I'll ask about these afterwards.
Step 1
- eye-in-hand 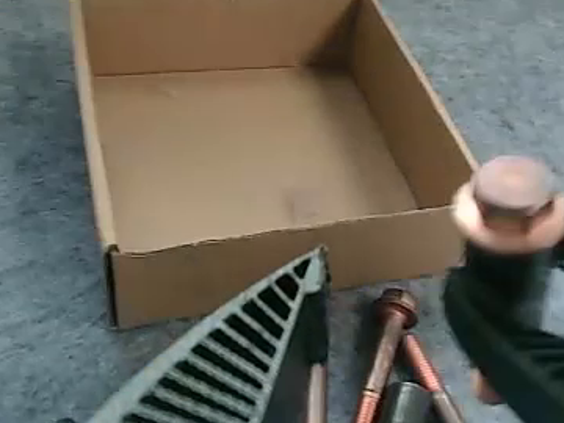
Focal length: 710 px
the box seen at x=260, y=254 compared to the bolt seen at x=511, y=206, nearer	bolt
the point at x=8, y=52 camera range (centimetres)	38
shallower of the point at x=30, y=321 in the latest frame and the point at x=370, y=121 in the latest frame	point at x=30, y=321 in the latest frame
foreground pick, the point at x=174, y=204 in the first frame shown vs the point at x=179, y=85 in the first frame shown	point at x=174, y=204 in the first frame shown
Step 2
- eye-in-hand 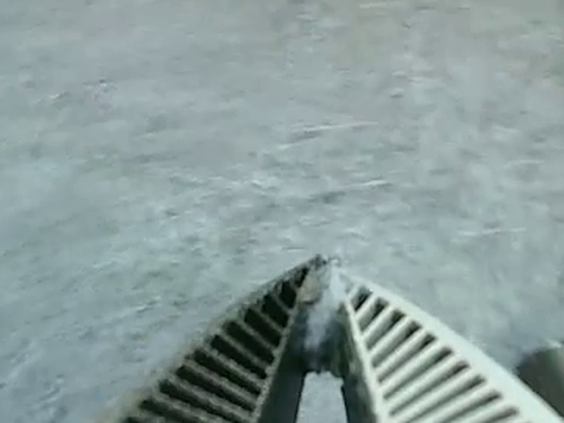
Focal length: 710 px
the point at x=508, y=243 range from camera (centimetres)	20
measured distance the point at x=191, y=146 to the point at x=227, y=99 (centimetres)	2
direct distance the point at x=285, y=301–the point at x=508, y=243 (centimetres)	10
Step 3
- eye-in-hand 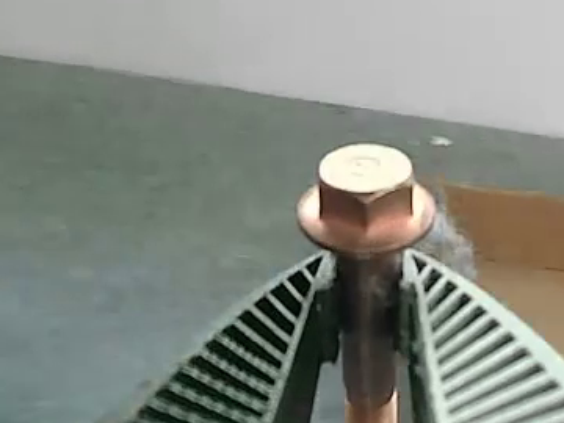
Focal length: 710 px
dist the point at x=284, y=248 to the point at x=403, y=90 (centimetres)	18
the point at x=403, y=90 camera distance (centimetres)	51
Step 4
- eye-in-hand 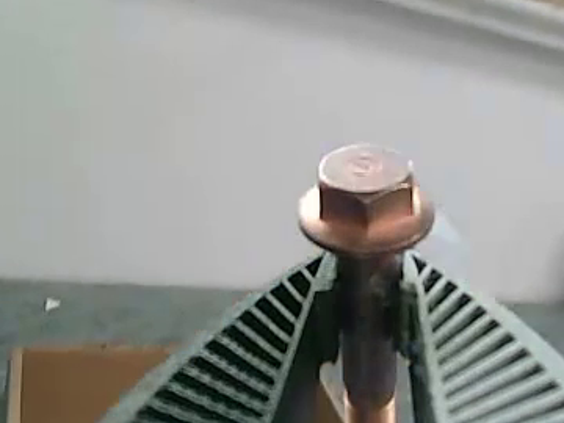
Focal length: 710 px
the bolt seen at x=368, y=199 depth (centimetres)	10
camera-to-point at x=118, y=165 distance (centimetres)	49
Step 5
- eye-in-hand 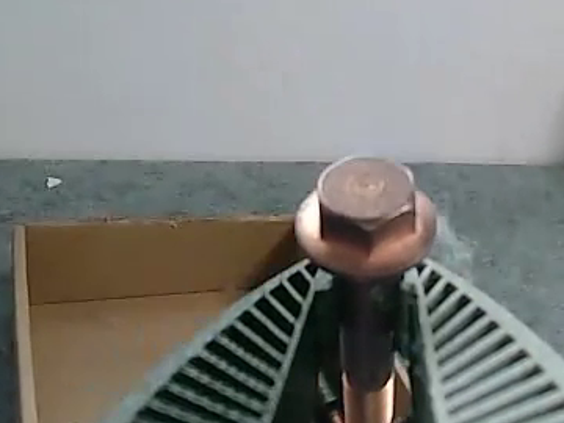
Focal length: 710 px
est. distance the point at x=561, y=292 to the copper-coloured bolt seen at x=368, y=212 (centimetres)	43
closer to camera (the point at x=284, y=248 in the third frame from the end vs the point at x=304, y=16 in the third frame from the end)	point at x=284, y=248 in the third frame from the end
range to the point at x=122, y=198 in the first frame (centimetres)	32
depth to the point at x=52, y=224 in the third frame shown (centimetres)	41
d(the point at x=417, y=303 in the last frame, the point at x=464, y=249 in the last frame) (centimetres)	42
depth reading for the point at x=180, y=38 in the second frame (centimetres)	27
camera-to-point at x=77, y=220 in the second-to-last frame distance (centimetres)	50
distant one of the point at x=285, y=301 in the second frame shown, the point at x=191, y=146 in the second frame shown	point at x=191, y=146 in the second frame shown
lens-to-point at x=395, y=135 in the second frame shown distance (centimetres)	22
